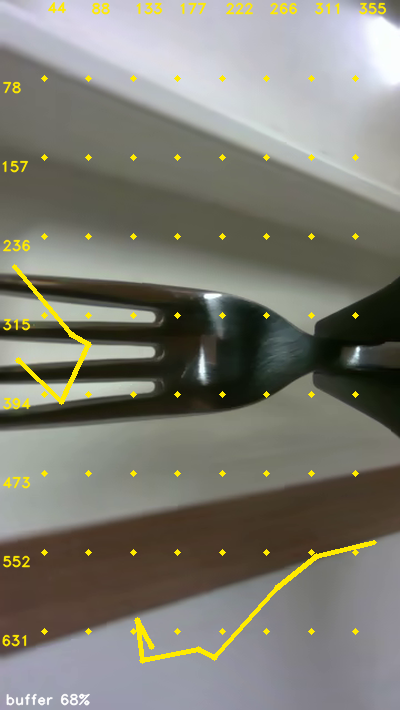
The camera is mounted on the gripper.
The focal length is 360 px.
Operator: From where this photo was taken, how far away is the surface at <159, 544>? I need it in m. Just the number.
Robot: 0.217
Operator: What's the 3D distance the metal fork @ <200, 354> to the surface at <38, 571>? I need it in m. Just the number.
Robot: 0.172
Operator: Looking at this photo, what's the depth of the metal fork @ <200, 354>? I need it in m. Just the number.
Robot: 0.080
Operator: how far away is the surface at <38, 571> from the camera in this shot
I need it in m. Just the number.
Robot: 0.183
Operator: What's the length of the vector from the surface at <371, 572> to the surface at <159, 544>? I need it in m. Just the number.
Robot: 0.250
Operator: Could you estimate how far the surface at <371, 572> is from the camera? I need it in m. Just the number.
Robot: 0.346
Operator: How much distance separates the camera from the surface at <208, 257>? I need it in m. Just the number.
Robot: 0.148
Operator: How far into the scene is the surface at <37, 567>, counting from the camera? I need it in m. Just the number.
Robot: 0.180
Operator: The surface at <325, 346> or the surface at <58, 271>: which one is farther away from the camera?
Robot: surface at <58, 271>
